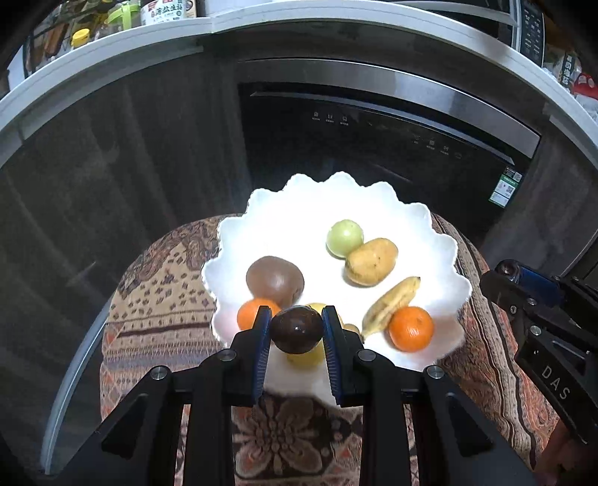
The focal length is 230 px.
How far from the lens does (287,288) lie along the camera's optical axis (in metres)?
0.226

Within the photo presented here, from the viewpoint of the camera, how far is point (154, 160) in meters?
0.327

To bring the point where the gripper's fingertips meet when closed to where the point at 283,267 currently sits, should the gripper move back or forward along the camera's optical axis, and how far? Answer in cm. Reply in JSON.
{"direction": "forward", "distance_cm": 10.4}

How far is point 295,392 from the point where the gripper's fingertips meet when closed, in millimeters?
75

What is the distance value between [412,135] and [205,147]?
0.415m

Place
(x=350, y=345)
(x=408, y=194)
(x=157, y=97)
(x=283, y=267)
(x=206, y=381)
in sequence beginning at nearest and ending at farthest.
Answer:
(x=206, y=381), (x=350, y=345), (x=283, y=267), (x=157, y=97), (x=408, y=194)

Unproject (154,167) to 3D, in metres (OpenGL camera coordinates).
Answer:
(-0.252, 0.154, -0.332)

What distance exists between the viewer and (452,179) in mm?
345

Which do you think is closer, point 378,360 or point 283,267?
point 378,360

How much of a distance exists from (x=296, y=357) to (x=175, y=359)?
0.474ft

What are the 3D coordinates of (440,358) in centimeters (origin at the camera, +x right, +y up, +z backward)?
(13.1, -9.5, -16.4)

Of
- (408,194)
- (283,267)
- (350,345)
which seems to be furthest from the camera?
(408,194)

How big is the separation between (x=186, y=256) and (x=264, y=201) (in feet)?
0.466

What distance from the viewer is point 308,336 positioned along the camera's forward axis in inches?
4.27

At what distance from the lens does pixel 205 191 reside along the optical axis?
0.487m

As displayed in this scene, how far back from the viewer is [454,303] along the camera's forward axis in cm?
20.3

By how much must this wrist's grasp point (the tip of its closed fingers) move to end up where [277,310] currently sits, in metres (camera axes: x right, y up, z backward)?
(-0.017, -0.017, -0.077)

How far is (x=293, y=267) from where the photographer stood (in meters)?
0.241

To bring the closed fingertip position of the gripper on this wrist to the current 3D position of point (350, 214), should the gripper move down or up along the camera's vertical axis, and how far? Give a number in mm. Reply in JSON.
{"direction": "up", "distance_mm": 90}

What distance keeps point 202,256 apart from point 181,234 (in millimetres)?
66

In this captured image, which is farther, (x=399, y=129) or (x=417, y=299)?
(x=399, y=129)

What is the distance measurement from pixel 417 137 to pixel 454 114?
85 mm

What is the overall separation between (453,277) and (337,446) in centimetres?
22.0

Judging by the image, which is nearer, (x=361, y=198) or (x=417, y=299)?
(x=417, y=299)

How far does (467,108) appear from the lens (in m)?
0.233

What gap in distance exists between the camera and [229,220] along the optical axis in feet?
0.837

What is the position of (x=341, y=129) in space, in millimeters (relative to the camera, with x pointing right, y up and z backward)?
(83, 232, -378)
